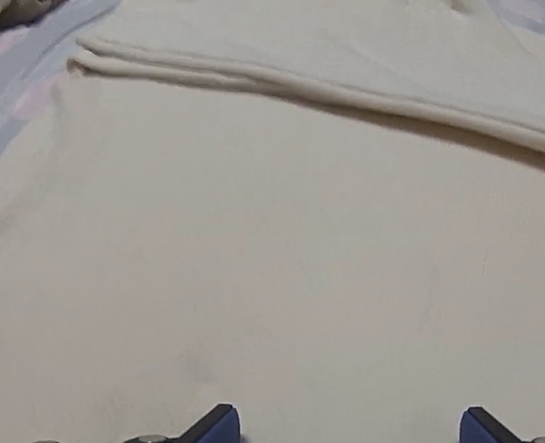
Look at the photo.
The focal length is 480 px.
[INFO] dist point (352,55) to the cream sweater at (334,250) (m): 0.162
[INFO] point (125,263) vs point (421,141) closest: point (125,263)
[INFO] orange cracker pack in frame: no
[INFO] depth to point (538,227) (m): 0.215
